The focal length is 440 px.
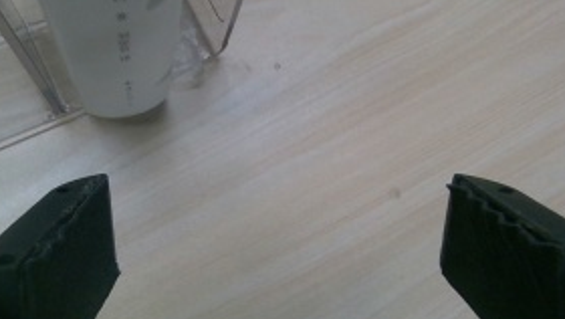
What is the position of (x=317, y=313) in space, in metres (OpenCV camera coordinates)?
(0.015, 0.070, 0.198)

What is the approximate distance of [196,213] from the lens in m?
0.192

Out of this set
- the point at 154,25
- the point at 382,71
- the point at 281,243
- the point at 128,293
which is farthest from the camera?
the point at 382,71

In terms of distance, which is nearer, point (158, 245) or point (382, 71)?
point (158, 245)

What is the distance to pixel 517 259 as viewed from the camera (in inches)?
3.07

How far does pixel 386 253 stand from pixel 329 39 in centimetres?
11.0

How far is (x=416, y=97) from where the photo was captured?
23.5 cm

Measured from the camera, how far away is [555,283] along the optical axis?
70 millimetres

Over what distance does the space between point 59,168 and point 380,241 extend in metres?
0.150

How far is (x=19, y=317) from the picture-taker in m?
0.059

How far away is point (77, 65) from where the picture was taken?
140 millimetres

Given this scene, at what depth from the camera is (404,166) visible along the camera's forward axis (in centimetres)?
22.5

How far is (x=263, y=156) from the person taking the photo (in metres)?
0.206

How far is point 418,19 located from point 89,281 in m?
0.222

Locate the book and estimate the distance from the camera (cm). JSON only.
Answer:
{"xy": [111, 21], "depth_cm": 11.8}

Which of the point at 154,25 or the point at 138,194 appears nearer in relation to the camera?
the point at 154,25

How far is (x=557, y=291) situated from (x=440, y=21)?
20.8 centimetres

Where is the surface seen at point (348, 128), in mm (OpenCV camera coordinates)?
(31, -15, 221)
